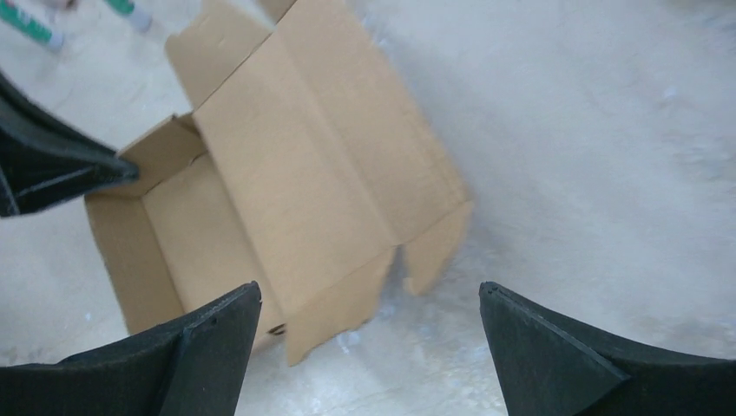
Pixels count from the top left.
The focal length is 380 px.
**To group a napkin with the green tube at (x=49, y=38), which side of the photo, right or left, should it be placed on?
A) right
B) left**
B

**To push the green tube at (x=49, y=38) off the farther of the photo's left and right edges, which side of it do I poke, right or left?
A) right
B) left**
B

